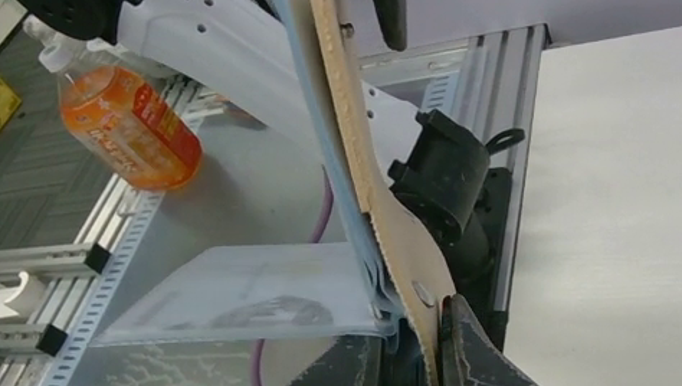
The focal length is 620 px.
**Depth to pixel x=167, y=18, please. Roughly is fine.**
That's 15 in.

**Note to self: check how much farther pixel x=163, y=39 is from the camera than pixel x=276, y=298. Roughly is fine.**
Around 10 in deeper.

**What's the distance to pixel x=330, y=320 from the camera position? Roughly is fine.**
Approximately 5 in.

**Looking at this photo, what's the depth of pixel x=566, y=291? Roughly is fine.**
Approximately 19 in.

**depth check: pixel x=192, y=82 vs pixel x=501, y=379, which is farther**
The farther one is pixel x=192, y=82.

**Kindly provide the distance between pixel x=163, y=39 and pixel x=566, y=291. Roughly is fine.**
Close to 13 in.

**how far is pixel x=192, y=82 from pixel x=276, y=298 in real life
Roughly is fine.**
About 35 in apart.

